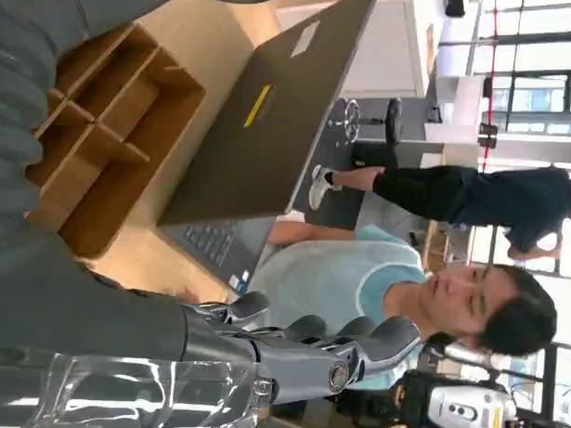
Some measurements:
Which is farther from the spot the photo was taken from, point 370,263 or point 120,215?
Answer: point 370,263
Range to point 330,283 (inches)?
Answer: 36.3 inches
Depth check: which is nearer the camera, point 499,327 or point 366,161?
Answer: point 499,327
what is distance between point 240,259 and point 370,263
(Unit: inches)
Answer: 14.0 inches
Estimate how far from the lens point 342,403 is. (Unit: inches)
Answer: 85.6 inches
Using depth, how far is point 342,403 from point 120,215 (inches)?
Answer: 85.1 inches
